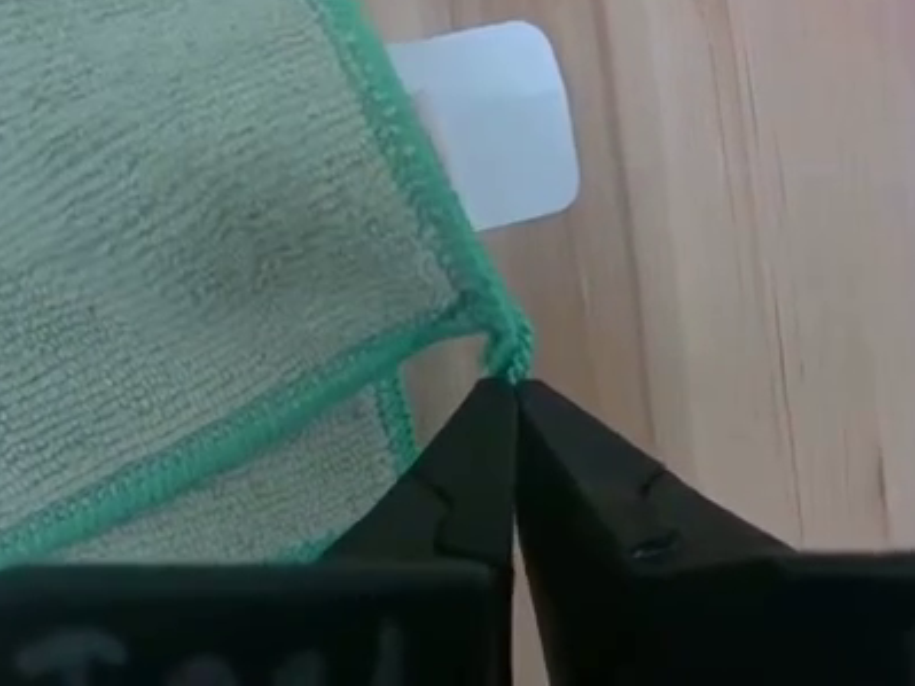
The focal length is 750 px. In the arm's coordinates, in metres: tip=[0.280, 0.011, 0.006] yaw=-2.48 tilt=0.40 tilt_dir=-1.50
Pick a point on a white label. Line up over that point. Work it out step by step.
White label: at (491, 125)
Where the gripper would land: (466, 379)
Gap right in the image ≈ 0.005 m
Gap up in the image ≈ 0.046 m
Image right, in the arm's axes = (cos(yaw), sin(yaw)) = (cos(-2.48), sin(-2.48)) = (-0.789, -0.614)
Image up, in the arm's axes = (-sin(yaw), cos(yaw)) = (0.614, -0.789)
Move = gap right × image right + gap up × image up = 0.005 × (-0.789, -0.614) + 0.046 × (0.614, -0.789) = (0.024, -0.039) m
Goal = tip + move = (0.280, 0.011) + (0.024, -0.039) = (0.304, -0.028) m
Distance to move = √(0.024² + (-0.039)²) = 0.046 m
Already lined up (within 0.02 m)? 0.046 ≥ 0.02, so no
